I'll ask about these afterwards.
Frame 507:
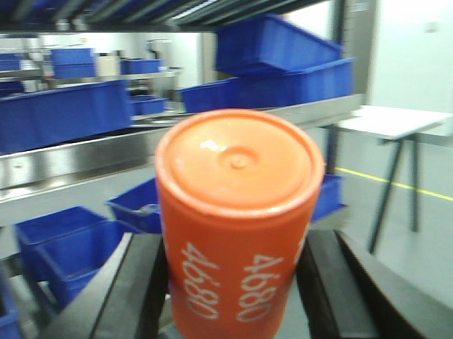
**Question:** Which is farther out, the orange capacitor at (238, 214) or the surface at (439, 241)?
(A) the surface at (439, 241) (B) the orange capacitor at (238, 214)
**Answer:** (A)

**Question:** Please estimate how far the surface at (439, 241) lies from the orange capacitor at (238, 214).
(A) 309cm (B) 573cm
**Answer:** (A)

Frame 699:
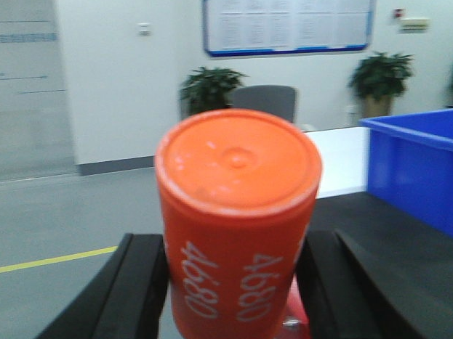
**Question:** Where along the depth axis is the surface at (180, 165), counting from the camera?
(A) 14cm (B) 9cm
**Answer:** (B)

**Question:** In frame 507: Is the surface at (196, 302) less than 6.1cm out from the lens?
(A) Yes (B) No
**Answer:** (B)

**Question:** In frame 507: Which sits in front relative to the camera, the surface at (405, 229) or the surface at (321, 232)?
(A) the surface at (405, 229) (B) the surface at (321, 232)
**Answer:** (B)

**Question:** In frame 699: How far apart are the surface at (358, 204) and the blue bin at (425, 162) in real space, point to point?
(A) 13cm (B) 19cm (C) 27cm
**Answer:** (B)

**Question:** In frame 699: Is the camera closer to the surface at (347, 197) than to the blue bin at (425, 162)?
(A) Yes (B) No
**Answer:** (B)

